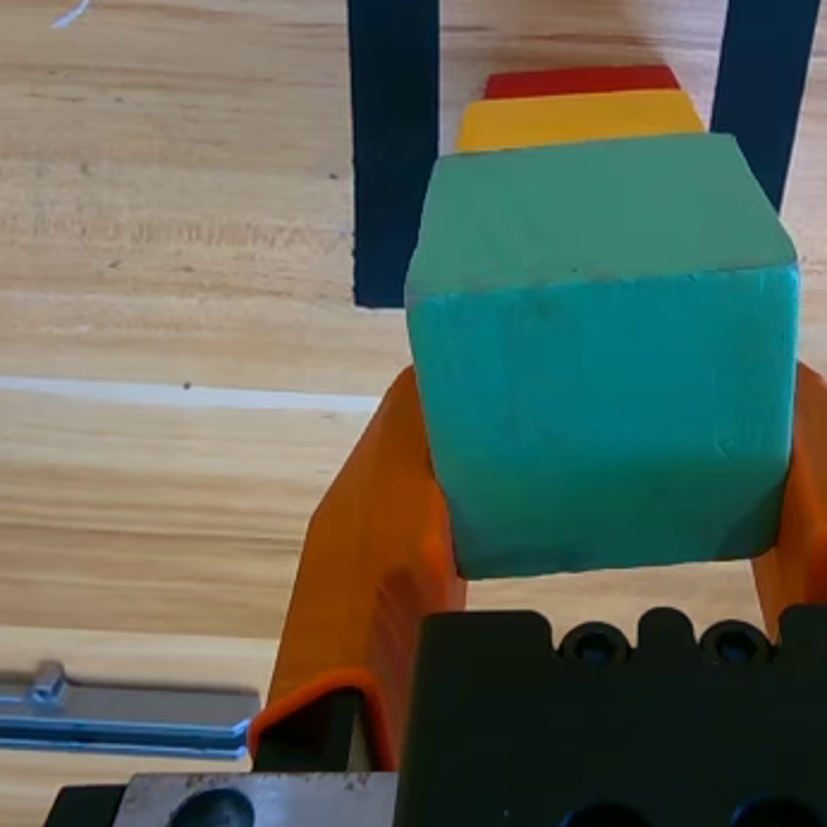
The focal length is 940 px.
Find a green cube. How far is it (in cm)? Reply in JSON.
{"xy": [605, 357], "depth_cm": 10.0}
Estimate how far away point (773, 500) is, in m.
0.112
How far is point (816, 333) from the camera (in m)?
0.241
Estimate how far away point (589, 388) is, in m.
0.102
